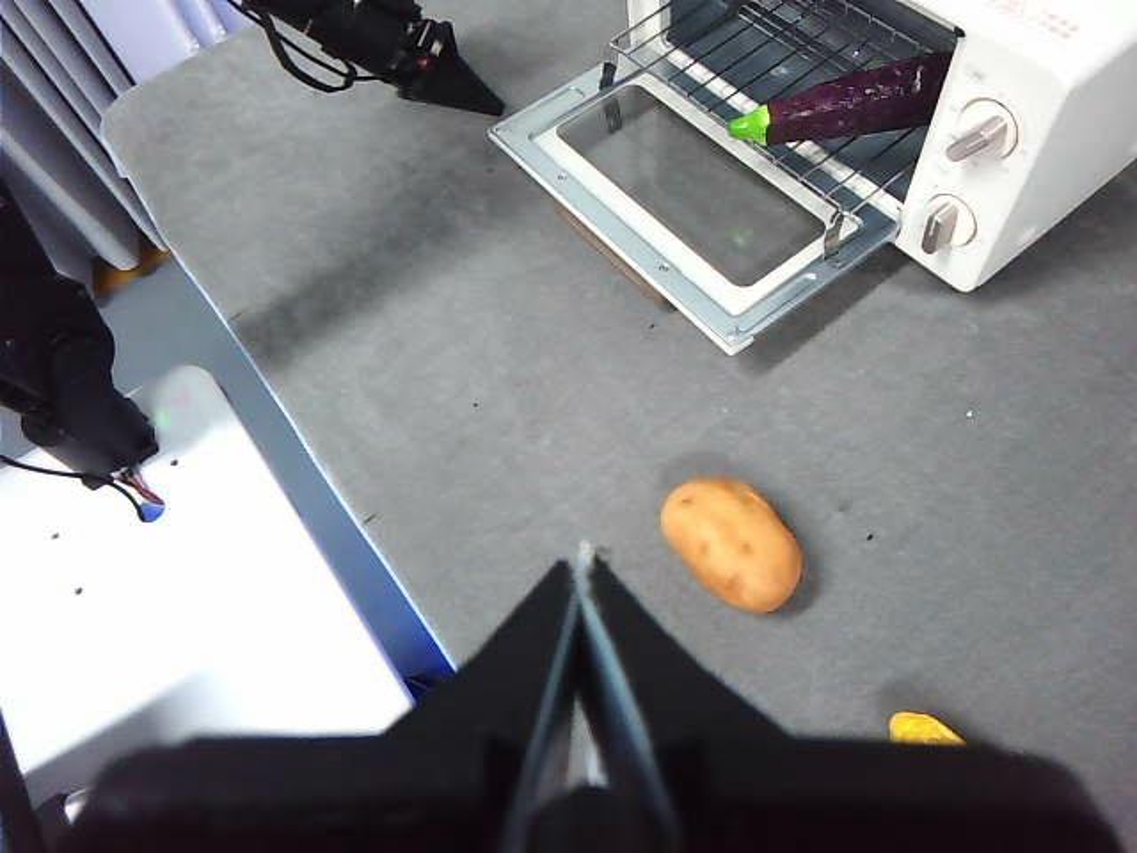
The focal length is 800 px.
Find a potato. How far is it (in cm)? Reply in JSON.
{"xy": [729, 546], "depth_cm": 45.9}
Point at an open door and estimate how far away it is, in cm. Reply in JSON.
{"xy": [684, 187], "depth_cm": 66.2}
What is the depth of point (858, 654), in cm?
47.3
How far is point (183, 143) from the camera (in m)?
0.74
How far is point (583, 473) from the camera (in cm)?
54.5
